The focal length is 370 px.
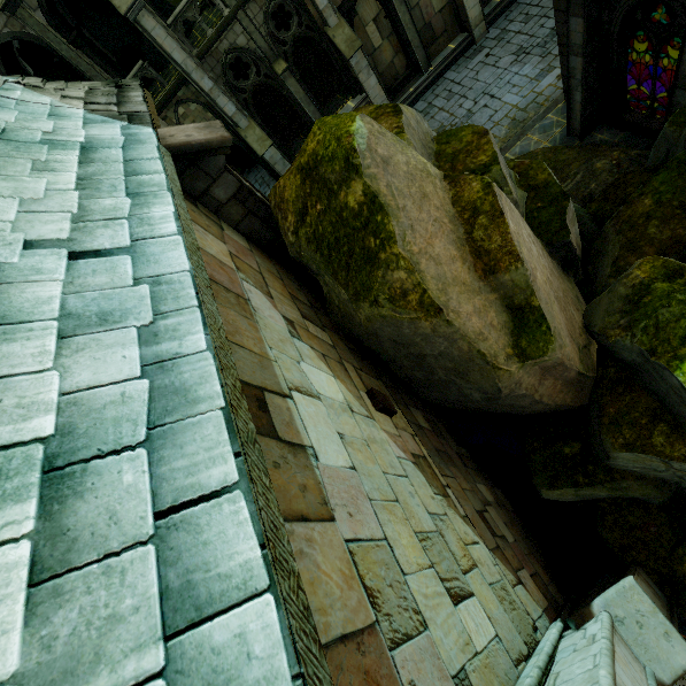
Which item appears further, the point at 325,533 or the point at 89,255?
the point at 89,255

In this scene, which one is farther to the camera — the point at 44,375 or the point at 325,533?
the point at 325,533

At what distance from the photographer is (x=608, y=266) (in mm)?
7337

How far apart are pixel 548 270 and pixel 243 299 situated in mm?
4681

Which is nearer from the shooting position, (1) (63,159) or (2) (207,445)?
(2) (207,445)

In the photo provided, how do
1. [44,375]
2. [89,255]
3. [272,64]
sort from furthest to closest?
[272,64] → [89,255] → [44,375]

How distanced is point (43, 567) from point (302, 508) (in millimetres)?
1430

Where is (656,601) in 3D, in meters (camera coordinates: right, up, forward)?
(4.36, -3.59, 5.08)

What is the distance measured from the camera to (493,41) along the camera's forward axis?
60.6 feet

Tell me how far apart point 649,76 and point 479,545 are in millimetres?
17417

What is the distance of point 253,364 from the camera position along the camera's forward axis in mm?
3355

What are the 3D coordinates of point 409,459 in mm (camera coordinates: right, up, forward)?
(899, -1557, 4938)

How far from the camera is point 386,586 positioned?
2634 mm

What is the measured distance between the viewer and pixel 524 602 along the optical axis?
455 cm

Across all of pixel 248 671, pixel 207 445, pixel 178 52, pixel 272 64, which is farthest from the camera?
pixel 272 64

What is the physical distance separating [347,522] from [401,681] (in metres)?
0.94

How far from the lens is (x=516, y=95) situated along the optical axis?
1639 centimetres

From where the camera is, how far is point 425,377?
553 centimetres

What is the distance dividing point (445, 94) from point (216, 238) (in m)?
19.6

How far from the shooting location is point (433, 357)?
5.03 metres

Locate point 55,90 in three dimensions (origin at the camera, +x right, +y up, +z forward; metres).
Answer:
(-4.09, 3.61, 5.27)

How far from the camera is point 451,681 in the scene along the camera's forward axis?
8.09 ft

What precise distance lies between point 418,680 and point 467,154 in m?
6.64
